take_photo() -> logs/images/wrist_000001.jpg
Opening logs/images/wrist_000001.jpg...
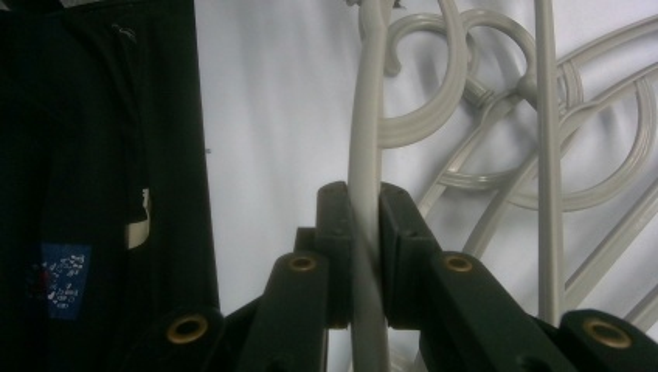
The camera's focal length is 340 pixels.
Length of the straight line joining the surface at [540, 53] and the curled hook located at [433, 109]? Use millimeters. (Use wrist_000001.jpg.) 139 mm
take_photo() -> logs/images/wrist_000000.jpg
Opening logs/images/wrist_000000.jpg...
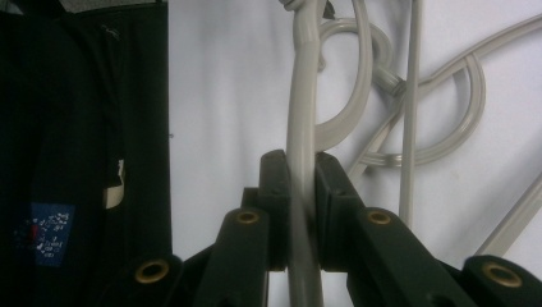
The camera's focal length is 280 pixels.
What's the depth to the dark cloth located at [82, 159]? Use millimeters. 252 mm
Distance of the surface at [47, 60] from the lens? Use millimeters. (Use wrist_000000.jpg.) 264 mm
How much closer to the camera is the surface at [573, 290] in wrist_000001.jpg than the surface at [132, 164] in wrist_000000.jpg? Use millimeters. 77 mm
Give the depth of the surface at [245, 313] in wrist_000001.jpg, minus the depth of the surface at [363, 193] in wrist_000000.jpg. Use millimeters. -127 mm
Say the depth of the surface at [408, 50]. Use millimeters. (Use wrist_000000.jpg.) 221 mm
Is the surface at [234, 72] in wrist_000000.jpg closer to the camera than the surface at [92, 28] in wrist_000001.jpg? yep
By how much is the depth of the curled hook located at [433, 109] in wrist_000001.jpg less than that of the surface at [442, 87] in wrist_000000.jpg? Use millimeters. 84 mm
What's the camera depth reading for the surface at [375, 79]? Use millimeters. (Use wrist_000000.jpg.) 212 mm
